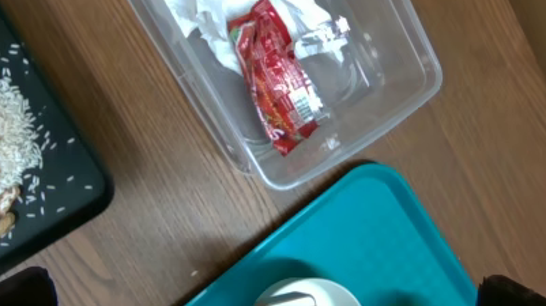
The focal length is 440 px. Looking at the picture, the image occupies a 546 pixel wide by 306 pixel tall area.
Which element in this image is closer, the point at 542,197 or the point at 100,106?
the point at 100,106

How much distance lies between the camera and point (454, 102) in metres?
0.508

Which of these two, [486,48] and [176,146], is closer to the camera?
[176,146]

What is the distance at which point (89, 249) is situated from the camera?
1.288 ft

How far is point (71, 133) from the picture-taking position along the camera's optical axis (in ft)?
1.253

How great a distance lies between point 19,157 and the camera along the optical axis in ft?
1.205

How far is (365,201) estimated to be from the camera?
0.472 metres

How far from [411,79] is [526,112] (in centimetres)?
23.2

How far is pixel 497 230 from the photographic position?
1.741 ft

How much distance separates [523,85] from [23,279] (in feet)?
1.922

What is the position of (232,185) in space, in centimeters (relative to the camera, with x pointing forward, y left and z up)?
(43.1, 4.0, -3.1)

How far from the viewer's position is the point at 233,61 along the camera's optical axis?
0.404 meters

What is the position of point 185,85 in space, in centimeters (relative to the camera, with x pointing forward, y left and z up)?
(41.4, 8.2, 6.4)

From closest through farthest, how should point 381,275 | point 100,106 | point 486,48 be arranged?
point 100,106 → point 381,275 → point 486,48

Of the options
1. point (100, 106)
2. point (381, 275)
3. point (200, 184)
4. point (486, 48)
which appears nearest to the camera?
point (100, 106)

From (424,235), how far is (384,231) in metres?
0.049

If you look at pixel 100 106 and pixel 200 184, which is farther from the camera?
pixel 200 184

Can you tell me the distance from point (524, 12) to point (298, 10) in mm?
313

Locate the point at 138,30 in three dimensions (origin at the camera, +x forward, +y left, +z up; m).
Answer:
(0.400, 0.124, 0.113)

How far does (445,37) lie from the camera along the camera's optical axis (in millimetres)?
504

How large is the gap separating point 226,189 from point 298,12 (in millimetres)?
178

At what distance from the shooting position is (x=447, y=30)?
504 millimetres

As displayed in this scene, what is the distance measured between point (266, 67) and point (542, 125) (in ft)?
1.237
